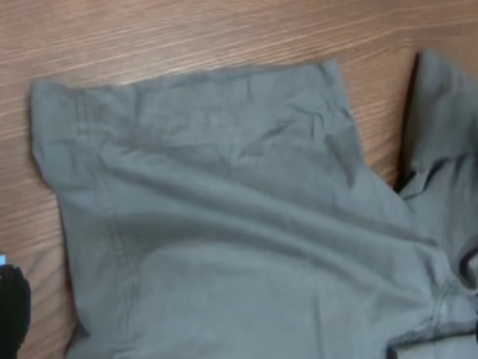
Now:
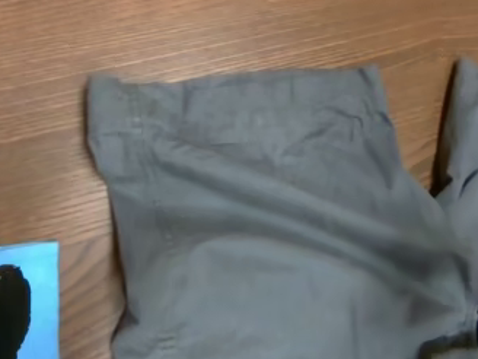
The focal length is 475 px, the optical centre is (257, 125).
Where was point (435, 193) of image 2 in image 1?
[398, 188]
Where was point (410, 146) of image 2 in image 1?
[374, 140]
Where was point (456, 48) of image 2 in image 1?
[419, 39]
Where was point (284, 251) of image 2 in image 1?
[244, 254]
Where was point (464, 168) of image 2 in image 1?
[427, 161]
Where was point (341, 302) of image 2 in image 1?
[304, 303]
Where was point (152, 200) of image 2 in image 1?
[104, 208]
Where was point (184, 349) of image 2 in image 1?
out of view
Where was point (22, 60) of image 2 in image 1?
out of view
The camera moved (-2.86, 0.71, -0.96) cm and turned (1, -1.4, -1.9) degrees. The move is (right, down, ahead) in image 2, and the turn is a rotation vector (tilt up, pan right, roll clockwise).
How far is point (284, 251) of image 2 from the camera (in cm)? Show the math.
Match in image 1: (244, 254)
Lens distortion: small
Corrected for the turn = (244, 254) rotated by (-1, 1.4, 1.9) degrees = (251, 263)
Parallax in x = 251 - 284 = -33 px
Pixels from centre = 251 - 257 = -6 px
Depth = (focal length * move right - pixels from centre * move ahead) / parallax = (475 * (-2.86) - (-6) * (-0.96)) / (-33) = (-1358.5 - 5.76) / (-33) = -1364.26 / (-33) = 41.3 cm
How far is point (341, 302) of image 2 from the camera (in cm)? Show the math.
Match in image 1: (304, 303)
Lens distortion: small
Corrected for the turn = (304, 303) rotated by (-1, 1.4, 1.9) degrees = (310, 315)
Parallax in x = 310 - 341 = -31 px
Pixels from centre = 310 - 257 = 53 px
Depth = (focal length * move right - pixels from centre * move ahead) / parallax = (475 * (-2.86) - 53 * (-0.96)) / (-31) = (-1358.5 - (-50.88)) / (-31) = -1307.62 / (-31) = 42.2 cm
